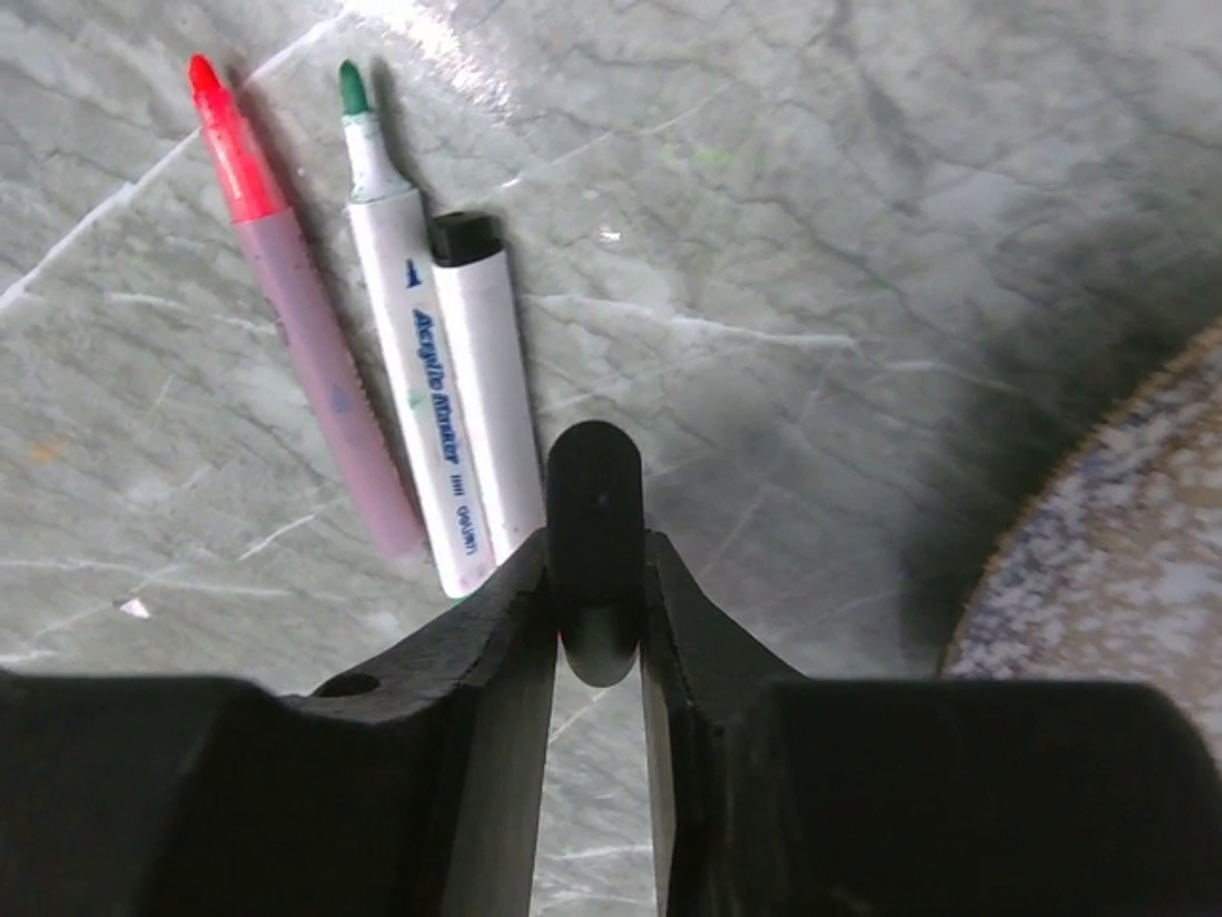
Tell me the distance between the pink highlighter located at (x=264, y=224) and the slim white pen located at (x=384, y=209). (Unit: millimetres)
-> 23mm
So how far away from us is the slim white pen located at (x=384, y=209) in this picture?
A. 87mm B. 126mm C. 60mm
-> B. 126mm
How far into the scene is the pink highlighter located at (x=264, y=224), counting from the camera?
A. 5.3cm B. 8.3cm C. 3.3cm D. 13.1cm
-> D. 13.1cm
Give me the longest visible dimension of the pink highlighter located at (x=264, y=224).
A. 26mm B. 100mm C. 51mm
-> B. 100mm
